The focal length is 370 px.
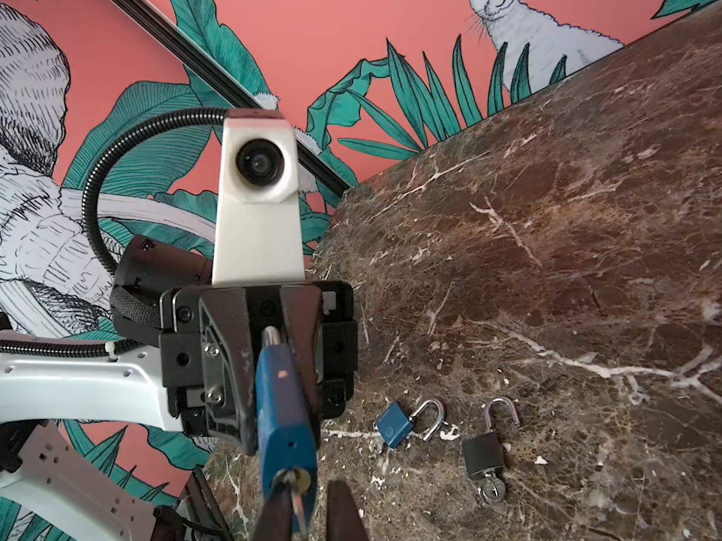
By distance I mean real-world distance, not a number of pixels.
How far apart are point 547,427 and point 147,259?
321 millimetres

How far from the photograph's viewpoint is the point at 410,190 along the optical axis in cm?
70.2

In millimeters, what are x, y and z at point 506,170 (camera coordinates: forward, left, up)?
(530, -184, 121)

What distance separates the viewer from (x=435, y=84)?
0.673m

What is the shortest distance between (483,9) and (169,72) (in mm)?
644

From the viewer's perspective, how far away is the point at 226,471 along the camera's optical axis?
645 mm

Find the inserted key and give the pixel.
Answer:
(300, 499)

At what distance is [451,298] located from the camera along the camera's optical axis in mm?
472

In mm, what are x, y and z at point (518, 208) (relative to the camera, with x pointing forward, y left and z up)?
(472, -178, 66)

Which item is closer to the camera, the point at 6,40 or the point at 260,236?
the point at 260,236

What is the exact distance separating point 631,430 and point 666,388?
0.111ft

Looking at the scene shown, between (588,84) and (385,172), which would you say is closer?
(588,84)

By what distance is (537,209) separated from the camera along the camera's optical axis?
0.450 metres

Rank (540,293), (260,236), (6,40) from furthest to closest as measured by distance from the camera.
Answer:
(6,40) > (540,293) > (260,236)

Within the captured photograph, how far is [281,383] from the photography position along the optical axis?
3.99 inches

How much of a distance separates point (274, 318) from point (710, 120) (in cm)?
40.2

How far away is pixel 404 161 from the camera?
79.7cm

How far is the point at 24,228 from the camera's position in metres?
0.616
